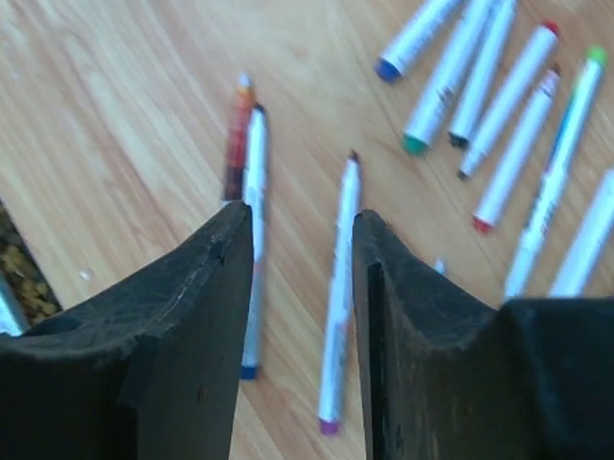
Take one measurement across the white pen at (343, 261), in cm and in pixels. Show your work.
Physical span: about 13.4 cm
Edges: (327, 434), (354, 152)
Span in the image = sqrt((354 - 327)^2 + (434 - 152)^2) = 283 px
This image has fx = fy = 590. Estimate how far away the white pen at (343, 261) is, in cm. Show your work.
Distance from the camera = focal length * physical span / span in the image = 590 * 13.4 / 283 = 27.9 cm
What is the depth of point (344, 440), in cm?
28.3
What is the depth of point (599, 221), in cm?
27.1
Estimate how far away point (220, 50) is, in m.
0.299
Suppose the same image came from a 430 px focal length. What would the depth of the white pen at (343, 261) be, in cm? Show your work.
Distance from the camera = focal length * physical span / span in the image = 430 * 13.4 / 283 = 20.4 cm
